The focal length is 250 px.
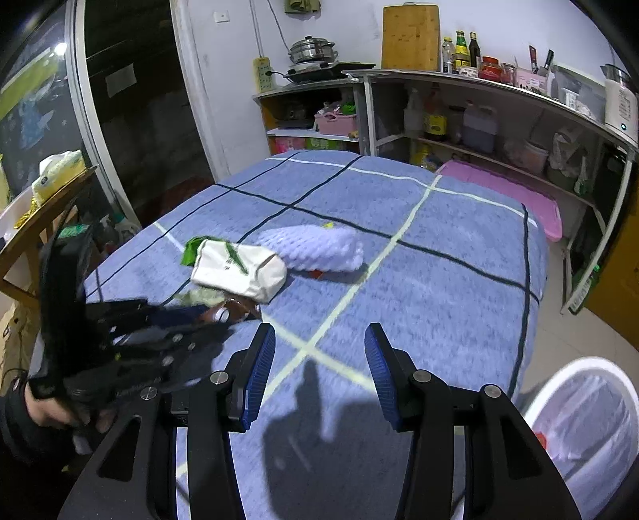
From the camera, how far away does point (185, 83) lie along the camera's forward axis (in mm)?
936

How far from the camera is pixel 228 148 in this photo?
1.230 metres

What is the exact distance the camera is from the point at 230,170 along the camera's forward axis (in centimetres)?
131.0

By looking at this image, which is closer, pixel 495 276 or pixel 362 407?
pixel 362 407

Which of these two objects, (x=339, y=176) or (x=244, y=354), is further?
(x=339, y=176)

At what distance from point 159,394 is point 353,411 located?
124 mm

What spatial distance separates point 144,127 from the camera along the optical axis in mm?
2052

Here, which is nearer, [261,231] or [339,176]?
[261,231]

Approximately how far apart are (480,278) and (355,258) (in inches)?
5.08

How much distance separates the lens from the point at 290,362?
0.179 metres

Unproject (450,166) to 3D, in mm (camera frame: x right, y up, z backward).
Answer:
(566, 439, -873)

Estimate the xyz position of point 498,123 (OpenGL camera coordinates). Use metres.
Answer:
(0.773, 0.625, -0.695)

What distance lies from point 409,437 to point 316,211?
0.950 feet

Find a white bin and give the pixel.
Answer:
(587, 420)

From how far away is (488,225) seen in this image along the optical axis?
0.838ft

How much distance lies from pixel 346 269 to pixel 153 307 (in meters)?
0.175

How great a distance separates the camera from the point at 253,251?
226 mm

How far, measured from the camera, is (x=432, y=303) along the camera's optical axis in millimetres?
195
